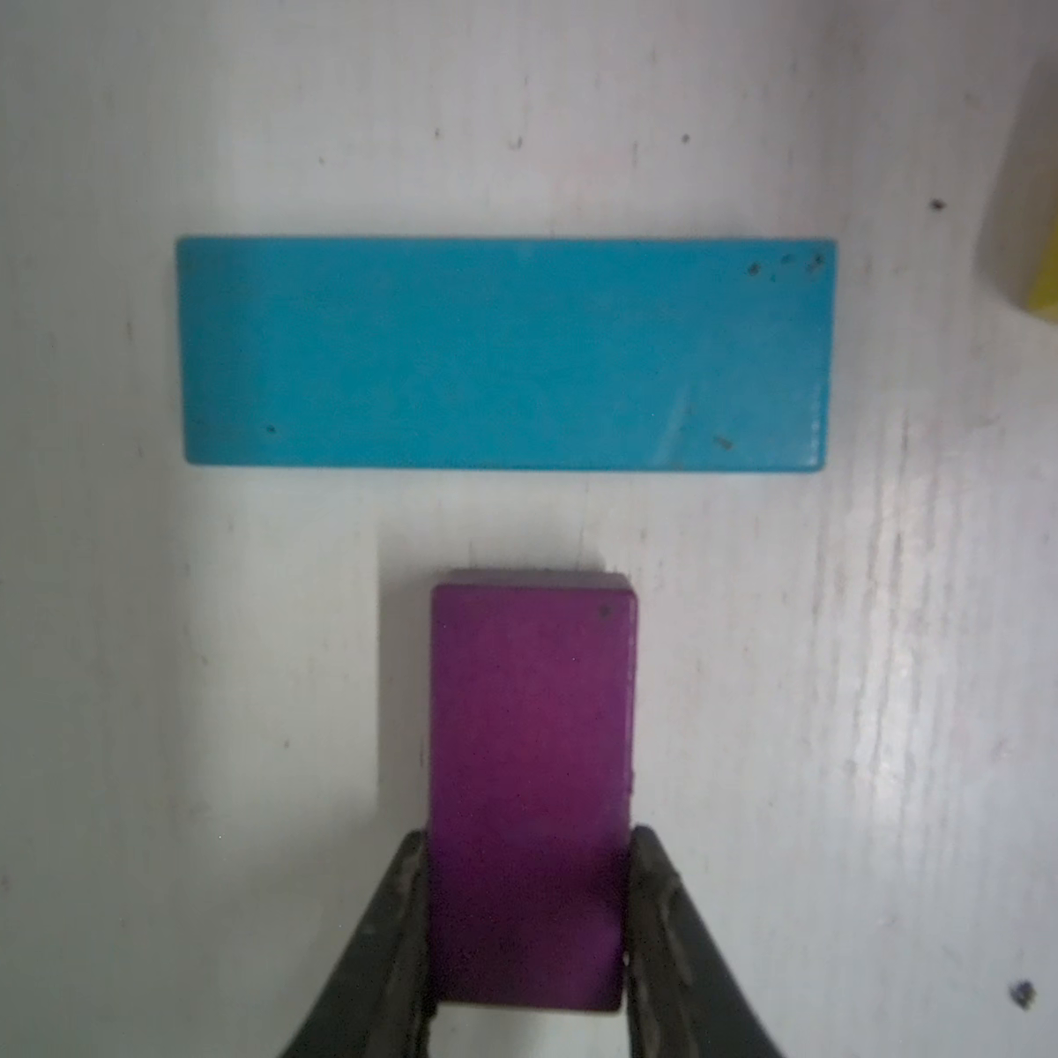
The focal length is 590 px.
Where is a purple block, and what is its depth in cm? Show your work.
Location: (533, 644)
Edges: (430, 790), (629, 793)
Apparent size = √((629 - 430)² + (793 - 790)²) = 199 px
True size ≈ 2.8 cm
Distance from the camera = focal length × true size / apparent size = 590 × 2.8 / 199 = 8.3 cm
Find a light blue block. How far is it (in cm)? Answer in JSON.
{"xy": [474, 354], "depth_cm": 8.1}
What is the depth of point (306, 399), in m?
0.08
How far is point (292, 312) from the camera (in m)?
0.08
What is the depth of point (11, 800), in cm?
10.6
